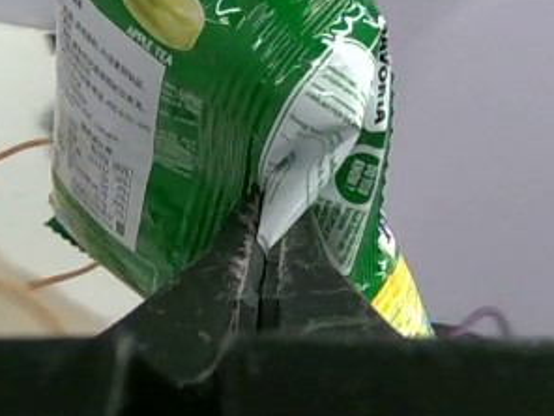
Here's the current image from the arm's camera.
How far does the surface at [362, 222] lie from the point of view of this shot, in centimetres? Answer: It's roughly 14.3 centimetres from the lens.
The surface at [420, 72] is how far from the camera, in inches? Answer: Around 34.5 inches.
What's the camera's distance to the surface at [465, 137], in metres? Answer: 0.851 metres, roughly.
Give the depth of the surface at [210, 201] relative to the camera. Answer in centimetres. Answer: 14.4 centimetres or so.
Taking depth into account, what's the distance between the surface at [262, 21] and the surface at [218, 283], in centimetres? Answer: Around 4.7 centimetres, point to point.
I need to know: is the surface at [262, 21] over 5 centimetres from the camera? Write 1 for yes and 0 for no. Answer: 1
